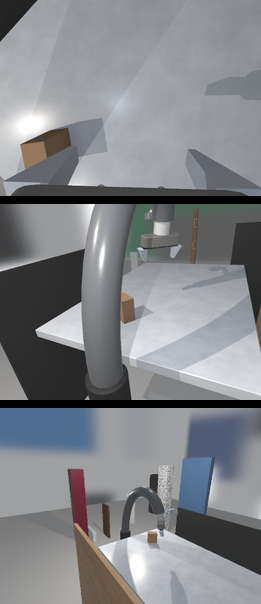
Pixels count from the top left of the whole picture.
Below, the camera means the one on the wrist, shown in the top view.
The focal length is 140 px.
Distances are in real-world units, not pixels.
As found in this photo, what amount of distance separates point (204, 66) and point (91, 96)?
0.799ft

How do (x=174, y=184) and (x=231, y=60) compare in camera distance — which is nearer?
(x=231, y=60)

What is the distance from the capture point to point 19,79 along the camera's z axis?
305 mm

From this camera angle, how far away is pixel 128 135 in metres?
0.301

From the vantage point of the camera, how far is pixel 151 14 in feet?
0.924

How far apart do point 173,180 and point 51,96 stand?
32.3cm

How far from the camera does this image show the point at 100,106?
30.0 centimetres

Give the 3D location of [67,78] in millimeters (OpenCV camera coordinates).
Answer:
(-137, -42, 300)

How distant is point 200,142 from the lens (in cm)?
29.3

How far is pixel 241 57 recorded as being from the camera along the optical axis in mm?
278

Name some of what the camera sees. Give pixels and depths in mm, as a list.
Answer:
- box [44, 146]: 228 mm

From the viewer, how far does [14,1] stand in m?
0.502

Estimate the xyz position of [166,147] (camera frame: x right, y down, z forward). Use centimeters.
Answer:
(7.7, 10.6, 29.8)

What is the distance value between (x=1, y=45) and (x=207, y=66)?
442 millimetres

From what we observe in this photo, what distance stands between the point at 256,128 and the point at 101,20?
39.0 centimetres

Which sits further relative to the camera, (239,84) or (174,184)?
(174,184)

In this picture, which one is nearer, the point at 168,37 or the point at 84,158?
the point at 168,37

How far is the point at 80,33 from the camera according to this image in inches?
11.49
